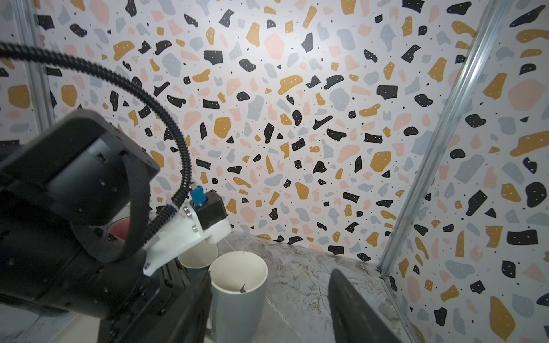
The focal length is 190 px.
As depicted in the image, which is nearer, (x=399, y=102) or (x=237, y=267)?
(x=237, y=267)

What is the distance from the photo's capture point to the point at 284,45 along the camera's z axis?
537mm

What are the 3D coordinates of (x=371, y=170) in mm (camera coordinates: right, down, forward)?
(317, 3, 605)

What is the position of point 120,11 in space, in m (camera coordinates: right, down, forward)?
(-0.421, -0.418, 0.544)

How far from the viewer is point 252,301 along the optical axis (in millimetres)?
240

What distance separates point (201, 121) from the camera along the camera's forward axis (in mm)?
614

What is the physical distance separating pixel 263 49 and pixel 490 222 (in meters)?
0.66

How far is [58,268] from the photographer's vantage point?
0.449ft

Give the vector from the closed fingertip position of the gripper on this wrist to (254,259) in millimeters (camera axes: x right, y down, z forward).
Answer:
(-23, 79, 203)

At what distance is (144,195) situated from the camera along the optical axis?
5.64 inches

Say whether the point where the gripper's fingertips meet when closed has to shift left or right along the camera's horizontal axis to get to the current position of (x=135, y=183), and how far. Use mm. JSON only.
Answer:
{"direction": "left", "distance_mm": 97}

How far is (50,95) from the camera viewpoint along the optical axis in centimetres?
62.7

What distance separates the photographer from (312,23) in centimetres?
51.8

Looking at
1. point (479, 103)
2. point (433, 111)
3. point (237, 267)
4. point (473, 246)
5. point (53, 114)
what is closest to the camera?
point (237, 267)

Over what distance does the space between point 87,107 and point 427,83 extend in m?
1.04

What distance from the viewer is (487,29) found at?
467mm

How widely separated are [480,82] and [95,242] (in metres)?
0.79

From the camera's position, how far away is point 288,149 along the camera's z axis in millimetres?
614

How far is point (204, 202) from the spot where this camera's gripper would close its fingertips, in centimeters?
13.9

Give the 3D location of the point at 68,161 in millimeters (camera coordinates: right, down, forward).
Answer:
(-134, -5, 128)

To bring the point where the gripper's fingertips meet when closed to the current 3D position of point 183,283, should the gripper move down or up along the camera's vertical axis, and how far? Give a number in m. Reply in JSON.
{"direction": "down", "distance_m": 0.055}

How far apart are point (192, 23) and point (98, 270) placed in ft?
1.99

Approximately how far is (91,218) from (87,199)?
0.01 meters

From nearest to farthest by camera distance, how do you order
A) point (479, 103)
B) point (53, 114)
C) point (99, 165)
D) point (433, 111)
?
point (99, 165), point (479, 103), point (433, 111), point (53, 114)

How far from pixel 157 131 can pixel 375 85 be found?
0.68 meters

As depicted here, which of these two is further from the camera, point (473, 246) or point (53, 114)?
point (53, 114)

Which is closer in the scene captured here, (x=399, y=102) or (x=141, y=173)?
(x=141, y=173)
